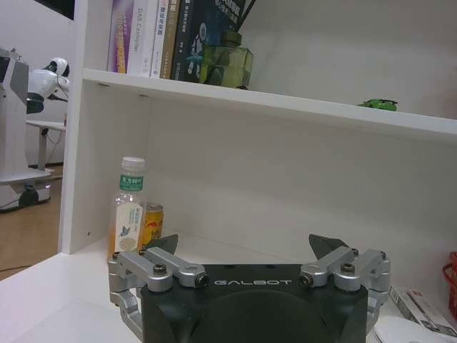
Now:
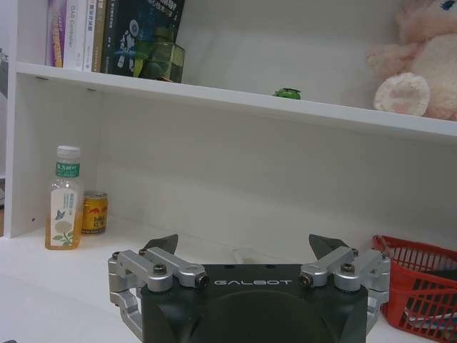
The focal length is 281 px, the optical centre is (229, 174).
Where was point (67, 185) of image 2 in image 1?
[131, 199]
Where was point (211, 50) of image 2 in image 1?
[272, 55]
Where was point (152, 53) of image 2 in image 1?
[219, 58]
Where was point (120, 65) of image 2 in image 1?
[189, 71]
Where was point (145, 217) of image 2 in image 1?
[194, 229]
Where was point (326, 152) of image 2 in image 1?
[397, 164]
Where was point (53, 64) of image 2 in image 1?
[116, 70]
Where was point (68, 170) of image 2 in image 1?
[134, 183]
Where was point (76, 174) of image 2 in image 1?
[140, 188]
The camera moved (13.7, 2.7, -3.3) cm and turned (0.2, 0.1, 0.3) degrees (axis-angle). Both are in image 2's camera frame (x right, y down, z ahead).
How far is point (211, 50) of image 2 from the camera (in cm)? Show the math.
Match in image 1: (272, 55)
Lens distortion: small
Corrected for the turn = (272, 55) rotated by (-0.2, -0.1, -0.3) degrees = (271, 56)
Shift in x = 271 - 211 = 60 px
Pixels from centre = 271 - 229 = 42 px
Depth = (focal length * move right - pixels from centre * move ahead) / shift = (281 * 13.7 - 42 * (-3.3)) / 60 = (3849.7 - (-138.6)) / 60 = 3988.3 / 60 = 66.5 cm
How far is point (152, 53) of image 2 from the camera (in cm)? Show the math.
Match in image 1: (219, 58)
Lens distortion: small
Corrected for the turn = (219, 58) rotated by (-0.2, -0.1, -0.3) degrees = (218, 59)
Shift in x = 218 - 152 = 66 px
Pixels from centre = 218 - 229 = -11 px
Depth = (focal length * move right - pixels from centre * move ahead) / shift = (281 * 13.7 - (-11) * (-3.3)) / 66 = (3849.7 - 36.3) / 66 = 3813.4 / 66 = 57.8 cm
